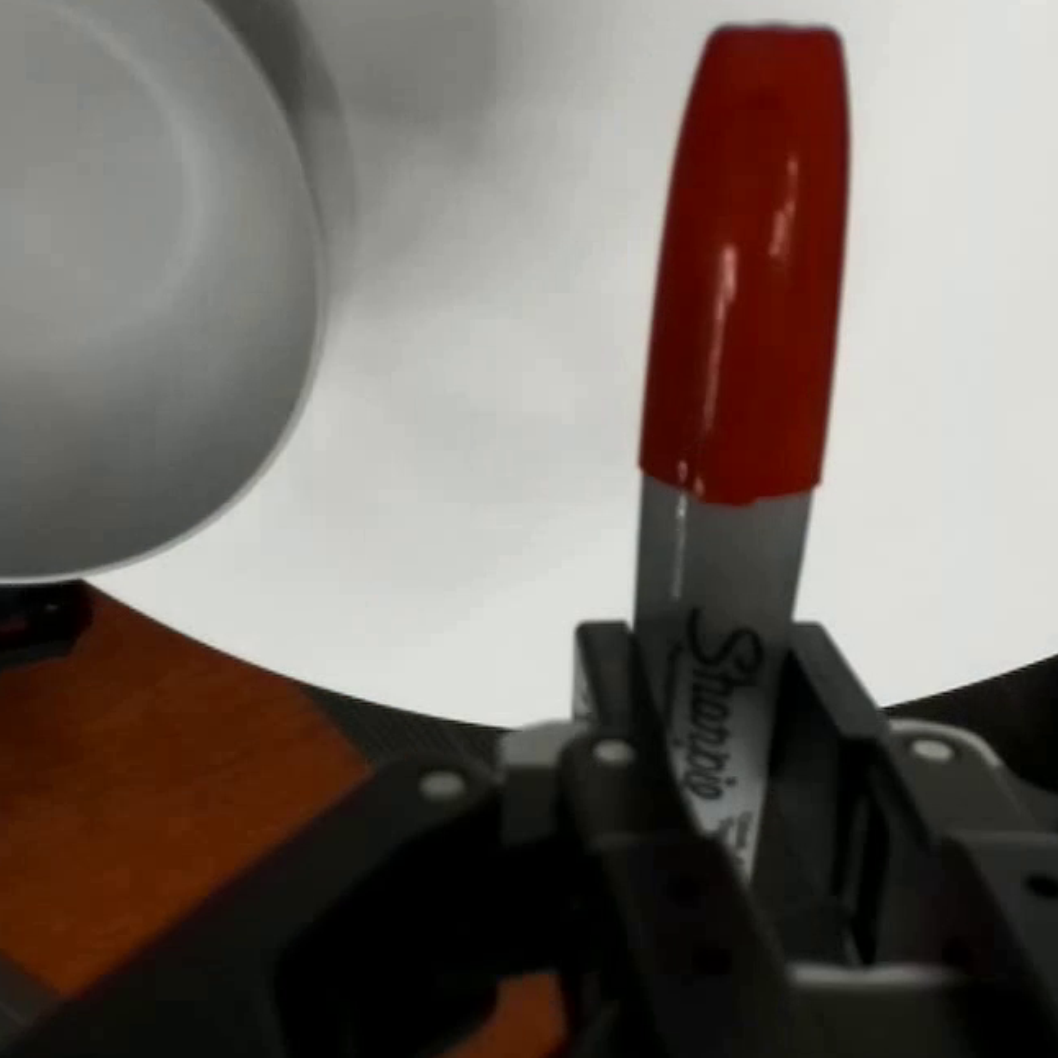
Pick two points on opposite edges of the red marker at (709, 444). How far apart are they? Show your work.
Physical size ~ 2.2 cm
Opposite edges: (642, 437), (823, 456)
Size in the image = sqrt((823 - 642)**2 + (456 - 437)**2) = 182 px
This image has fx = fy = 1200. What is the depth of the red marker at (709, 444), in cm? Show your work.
Depth = focal length * physical size / size in the image = 1200 * 2.2 / 182 = 14.5 cm
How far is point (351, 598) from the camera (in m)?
0.412
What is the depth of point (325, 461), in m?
0.380
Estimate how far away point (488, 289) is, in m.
0.349
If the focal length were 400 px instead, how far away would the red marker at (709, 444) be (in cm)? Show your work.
Depth = focal length * physical size / size in the image = 400 * 2.2 / 182 = 4.8 cm
